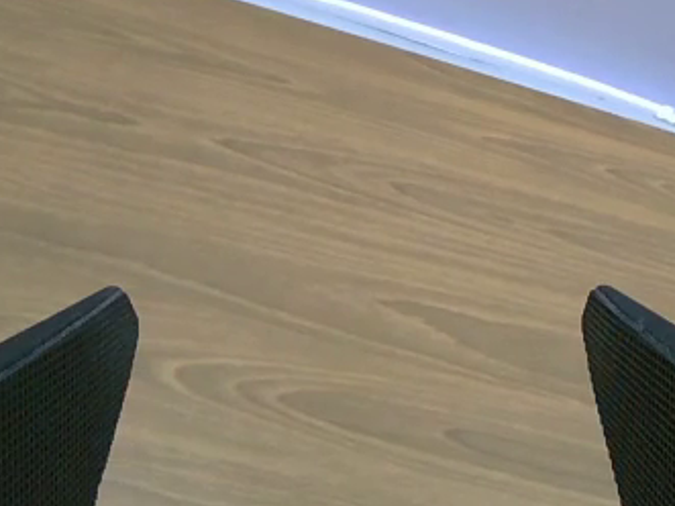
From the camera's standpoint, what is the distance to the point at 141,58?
56.2 centimetres

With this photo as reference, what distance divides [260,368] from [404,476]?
9.8cm

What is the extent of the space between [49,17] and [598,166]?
1.361 ft

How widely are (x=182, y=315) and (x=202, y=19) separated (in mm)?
251

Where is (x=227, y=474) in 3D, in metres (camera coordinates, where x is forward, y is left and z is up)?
(0.415, 0.055, -0.111)

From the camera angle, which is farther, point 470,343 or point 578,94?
point 578,94

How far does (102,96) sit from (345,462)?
0.943 ft

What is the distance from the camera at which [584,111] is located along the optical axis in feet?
2.057

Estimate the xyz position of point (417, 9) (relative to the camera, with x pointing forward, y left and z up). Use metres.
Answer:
(0.637, -0.065, 0.198)

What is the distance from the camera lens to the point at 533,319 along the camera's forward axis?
505mm

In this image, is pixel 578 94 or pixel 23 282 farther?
pixel 578 94

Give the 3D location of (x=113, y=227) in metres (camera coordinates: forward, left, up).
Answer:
(0.481, 0.132, 0.016)

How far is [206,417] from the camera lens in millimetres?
429

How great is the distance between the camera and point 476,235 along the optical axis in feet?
1.750

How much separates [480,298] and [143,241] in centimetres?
20.9

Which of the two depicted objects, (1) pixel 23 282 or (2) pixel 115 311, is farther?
(1) pixel 23 282

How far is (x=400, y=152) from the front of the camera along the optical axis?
56.2 cm

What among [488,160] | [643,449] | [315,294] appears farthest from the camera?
[488,160]

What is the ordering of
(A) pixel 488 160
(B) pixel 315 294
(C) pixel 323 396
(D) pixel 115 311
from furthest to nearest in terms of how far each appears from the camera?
(A) pixel 488 160
(B) pixel 315 294
(C) pixel 323 396
(D) pixel 115 311

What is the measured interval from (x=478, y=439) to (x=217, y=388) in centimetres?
14.8

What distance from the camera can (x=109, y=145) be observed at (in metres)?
0.514

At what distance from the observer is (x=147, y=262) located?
1.551 feet

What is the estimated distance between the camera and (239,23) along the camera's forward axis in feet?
1.975
